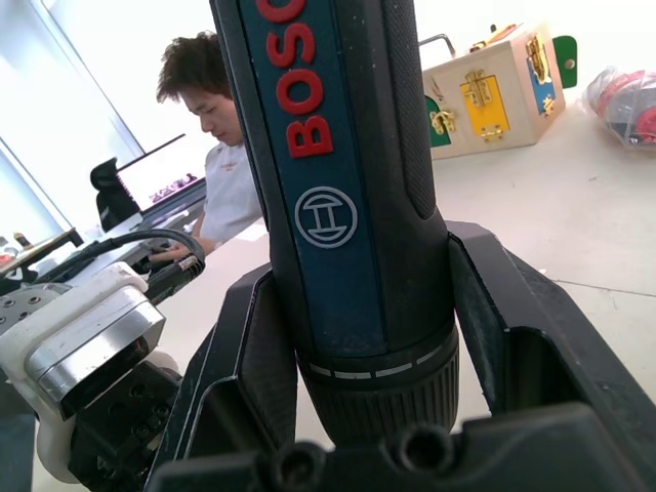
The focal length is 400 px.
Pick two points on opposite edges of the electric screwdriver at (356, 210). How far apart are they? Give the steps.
Actual size ≈ 3.2 cm
Endpoints: (267, 224), (435, 198)
Size in pixels = √((435 - 267)² + (224 - 198)²) = 170 px
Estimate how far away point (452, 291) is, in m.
0.082
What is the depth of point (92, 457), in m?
0.155
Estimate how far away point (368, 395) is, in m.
0.083
